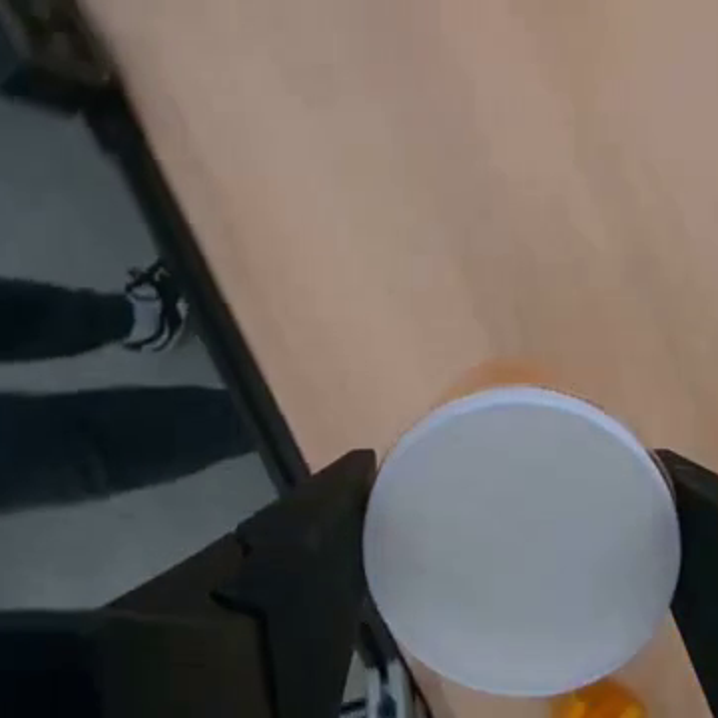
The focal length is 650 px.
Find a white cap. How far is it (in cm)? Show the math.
Location: (525, 549)
Endpoints: (363, 541), (679, 541)
Size in the image = 679 - 363 = 316 px
Physical size ≈ 4.4 cm
Distance from the camera = focal length * physical size / size in the image = 650 * 4.4 / 316 = 9.1 cm
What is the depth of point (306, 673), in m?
0.071
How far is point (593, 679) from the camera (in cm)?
9.0
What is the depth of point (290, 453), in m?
0.290
